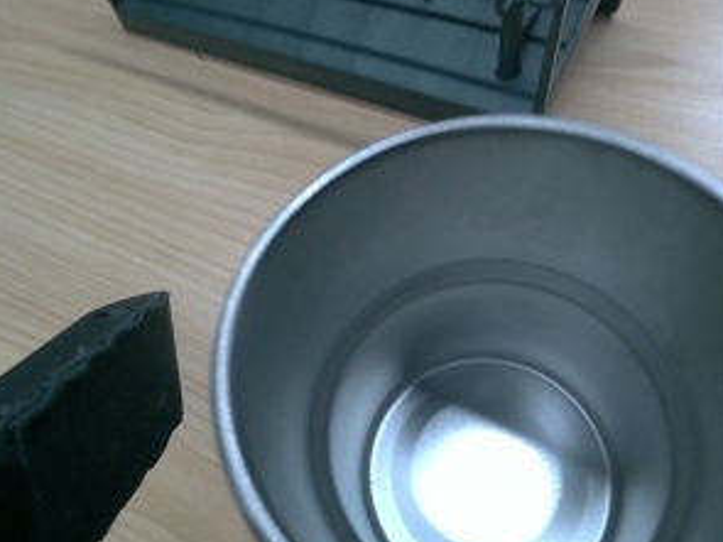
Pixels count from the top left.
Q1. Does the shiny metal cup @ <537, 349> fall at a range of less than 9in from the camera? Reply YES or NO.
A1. YES

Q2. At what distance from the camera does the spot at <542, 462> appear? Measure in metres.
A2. About 0.114m.

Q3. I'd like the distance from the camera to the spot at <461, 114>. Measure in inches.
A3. 7.9in or so.

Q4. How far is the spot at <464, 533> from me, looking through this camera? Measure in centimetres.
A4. Depth: 11.2cm.

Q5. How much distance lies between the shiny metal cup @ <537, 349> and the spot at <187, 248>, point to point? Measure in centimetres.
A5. The distance is about 13.7cm.

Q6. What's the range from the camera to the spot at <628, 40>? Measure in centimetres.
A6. The depth is 22.0cm.

